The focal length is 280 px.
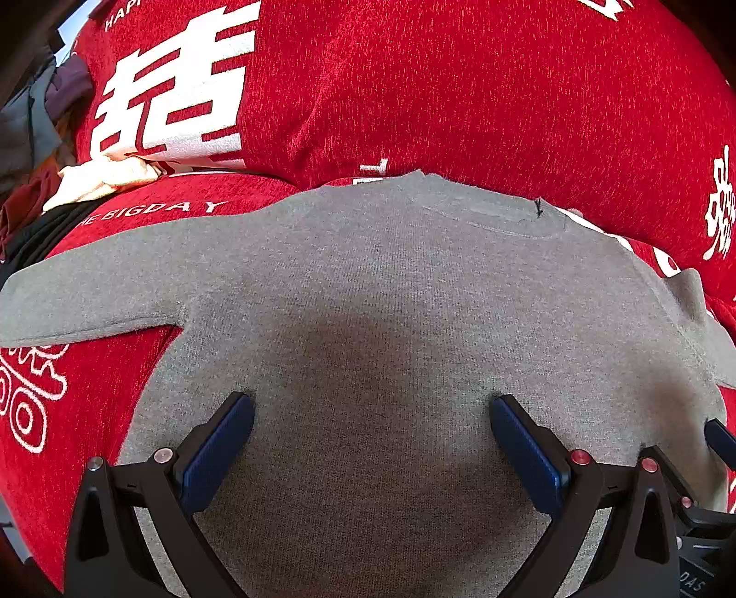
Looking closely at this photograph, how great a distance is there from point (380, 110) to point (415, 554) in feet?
1.015

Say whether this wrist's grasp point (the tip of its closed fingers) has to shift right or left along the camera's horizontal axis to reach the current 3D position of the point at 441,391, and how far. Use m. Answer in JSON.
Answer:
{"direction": "right", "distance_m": 0.031}

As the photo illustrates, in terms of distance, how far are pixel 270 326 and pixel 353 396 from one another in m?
0.055

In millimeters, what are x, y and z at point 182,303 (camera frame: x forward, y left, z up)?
(136, 107, 6)

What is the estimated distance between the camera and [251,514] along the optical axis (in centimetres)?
7.8

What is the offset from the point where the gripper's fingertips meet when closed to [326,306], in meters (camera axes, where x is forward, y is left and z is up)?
(0.014, 0.022, 0.038)

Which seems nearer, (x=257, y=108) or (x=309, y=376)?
(x=309, y=376)

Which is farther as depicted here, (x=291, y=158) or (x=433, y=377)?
(x=291, y=158)

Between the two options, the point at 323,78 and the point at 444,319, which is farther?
the point at 323,78

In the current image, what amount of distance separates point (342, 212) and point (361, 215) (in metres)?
0.015

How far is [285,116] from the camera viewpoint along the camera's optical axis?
0.757 ft

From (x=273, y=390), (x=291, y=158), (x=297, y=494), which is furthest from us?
(x=291, y=158)

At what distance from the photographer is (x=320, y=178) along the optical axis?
0.287m

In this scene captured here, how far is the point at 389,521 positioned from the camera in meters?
0.081

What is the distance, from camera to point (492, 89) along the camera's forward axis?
0.174 meters

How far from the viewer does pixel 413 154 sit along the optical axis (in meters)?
0.245

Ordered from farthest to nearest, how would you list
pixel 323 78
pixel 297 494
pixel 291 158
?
pixel 291 158, pixel 323 78, pixel 297 494

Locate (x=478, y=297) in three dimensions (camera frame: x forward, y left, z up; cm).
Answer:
(15.4, -6.2, 0.9)

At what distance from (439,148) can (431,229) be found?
108 mm

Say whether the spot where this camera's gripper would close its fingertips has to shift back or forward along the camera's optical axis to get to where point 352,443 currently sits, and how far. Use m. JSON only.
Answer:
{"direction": "back", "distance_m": 0.029}

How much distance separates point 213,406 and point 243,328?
43mm

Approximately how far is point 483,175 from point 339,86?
6.51 inches

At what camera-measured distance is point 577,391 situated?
114 millimetres

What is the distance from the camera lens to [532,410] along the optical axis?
0.110m

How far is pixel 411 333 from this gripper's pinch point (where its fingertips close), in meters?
0.033

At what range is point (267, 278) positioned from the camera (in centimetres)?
15.4

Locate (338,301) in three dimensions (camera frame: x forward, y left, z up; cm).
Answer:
(14.7, 1.7, 0.6)
